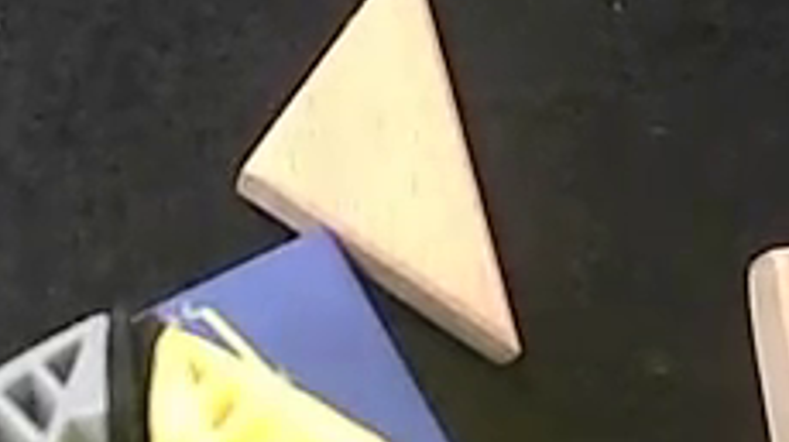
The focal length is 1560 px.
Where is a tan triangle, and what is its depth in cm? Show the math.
Pixel: (365, 162)
Edge pixels: (261, 205), (466, 151)
Size in the image = √((466 - 261)² + (205 - 151)²) = 212 px
Actual size ≈ 2.3 cm
Distance = focal length · actual size / size in the image = 1560 · 2.3 / 212 = 16.9 cm
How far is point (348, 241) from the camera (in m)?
0.167
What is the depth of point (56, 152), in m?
0.174
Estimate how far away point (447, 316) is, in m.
0.166
